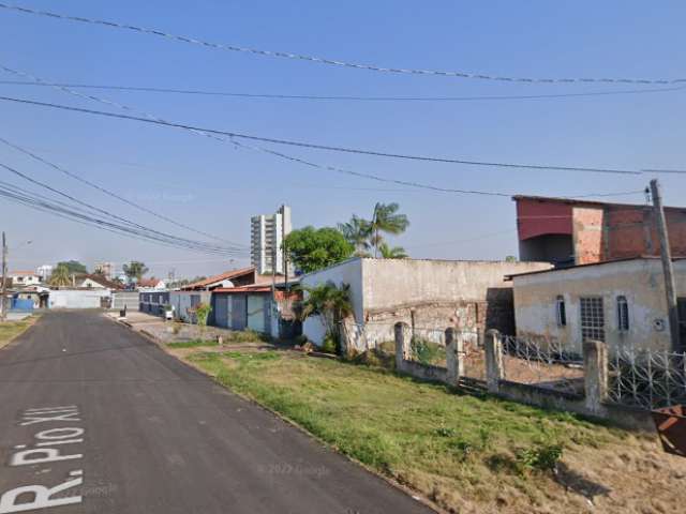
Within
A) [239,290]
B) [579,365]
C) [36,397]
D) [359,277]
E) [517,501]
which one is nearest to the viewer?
[517,501]

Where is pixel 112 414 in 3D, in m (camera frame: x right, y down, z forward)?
(-5.06, 3.46, 10.88)

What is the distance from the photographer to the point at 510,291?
23781 mm

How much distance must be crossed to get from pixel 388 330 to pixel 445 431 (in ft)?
36.9

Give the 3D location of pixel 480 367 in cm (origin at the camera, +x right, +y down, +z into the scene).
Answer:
(469, 378, 1691)

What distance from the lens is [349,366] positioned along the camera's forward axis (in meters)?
17.9

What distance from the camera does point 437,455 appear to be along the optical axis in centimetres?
801

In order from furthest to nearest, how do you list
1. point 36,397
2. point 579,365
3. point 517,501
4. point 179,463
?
point 579,365 > point 36,397 > point 179,463 > point 517,501

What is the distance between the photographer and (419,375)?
1559 cm

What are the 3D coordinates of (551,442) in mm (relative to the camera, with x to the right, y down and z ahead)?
(3653, 3259, 8703)

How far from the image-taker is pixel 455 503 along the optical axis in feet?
20.8

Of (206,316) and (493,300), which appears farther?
(206,316)

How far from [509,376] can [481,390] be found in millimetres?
2508

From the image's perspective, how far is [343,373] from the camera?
16516 millimetres

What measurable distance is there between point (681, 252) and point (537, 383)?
52.0ft

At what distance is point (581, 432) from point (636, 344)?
8159 mm

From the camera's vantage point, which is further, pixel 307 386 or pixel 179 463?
pixel 307 386

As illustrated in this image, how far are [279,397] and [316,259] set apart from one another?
32.4 metres

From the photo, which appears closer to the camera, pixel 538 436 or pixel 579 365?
pixel 538 436

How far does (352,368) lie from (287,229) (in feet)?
60.9

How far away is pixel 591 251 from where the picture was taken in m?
25.9

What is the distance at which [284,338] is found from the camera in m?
27.8

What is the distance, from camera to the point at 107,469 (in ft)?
24.5
